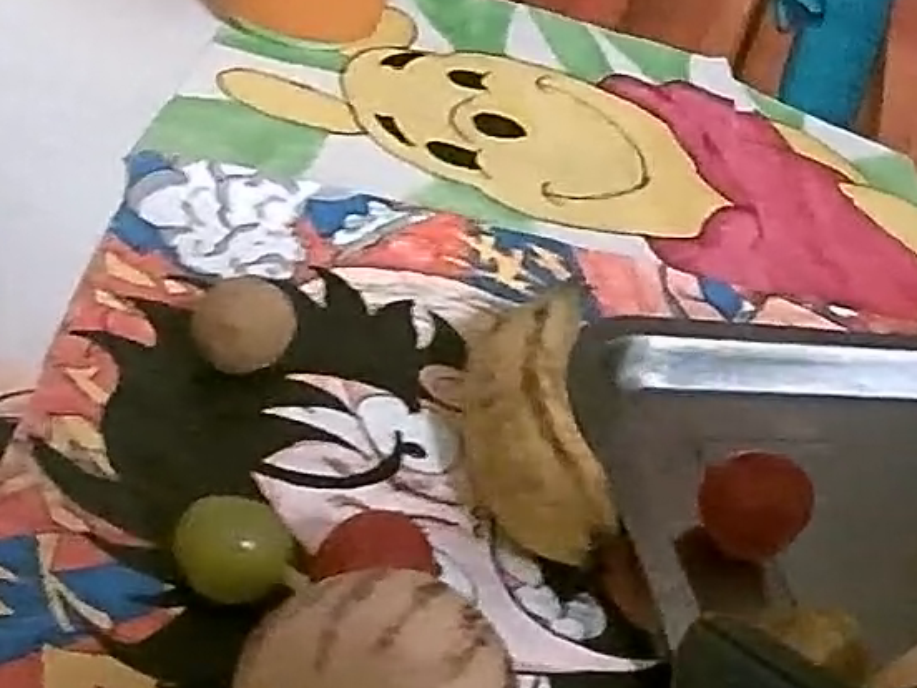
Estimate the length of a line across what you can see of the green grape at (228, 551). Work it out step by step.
Actual size ~ 2.5 cm
Endpoints: (192, 589), (270, 510)
Apparent size = sqrt((270 - 192)**2 + (589 - 510)**2) = 111 px
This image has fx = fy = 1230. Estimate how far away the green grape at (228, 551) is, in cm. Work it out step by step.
Depth = focal length * actual size / apparent size = 1230 * 2.5 / 111 = 27.7 cm
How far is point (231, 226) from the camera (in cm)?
41.5
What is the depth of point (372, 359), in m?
0.373
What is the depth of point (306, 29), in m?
0.554
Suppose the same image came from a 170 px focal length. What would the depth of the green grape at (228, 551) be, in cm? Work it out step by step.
Depth = focal length * actual size / apparent size = 170 * 2.5 / 111 = 3.8 cm
